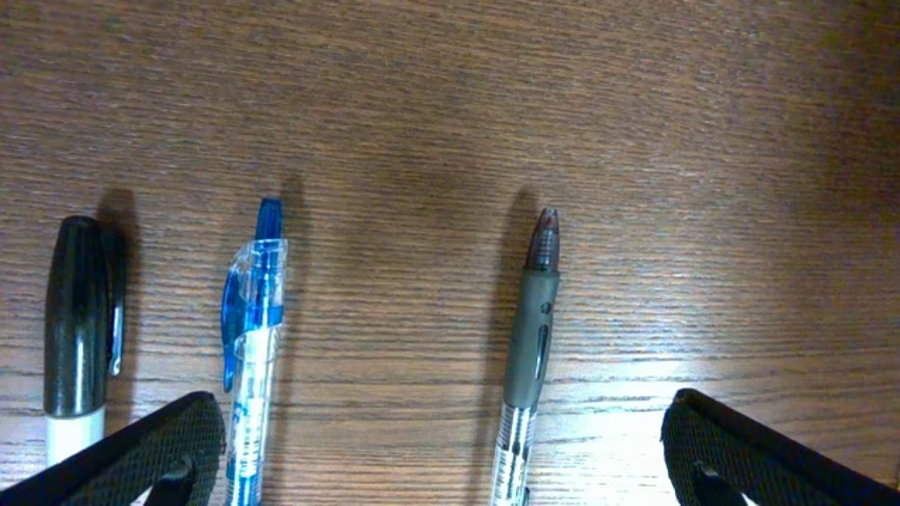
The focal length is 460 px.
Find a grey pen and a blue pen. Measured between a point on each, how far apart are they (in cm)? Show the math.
Grey pen: pixel (532, 325), depth ≈ 12.6 cm
Blue pen: pixel (255, 286), depth ≈ 11.7 cm
Difference across the image ≈ 7.3 cm
Depth difference = 12.6 - 11.7 = 0.9 cm
Total distance = √(difference across the image² + depth difference²) = √(7.3² + 0.9²) = 7.4 cm
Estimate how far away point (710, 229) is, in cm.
13.8
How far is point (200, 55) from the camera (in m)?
0.114
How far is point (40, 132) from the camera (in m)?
0.114
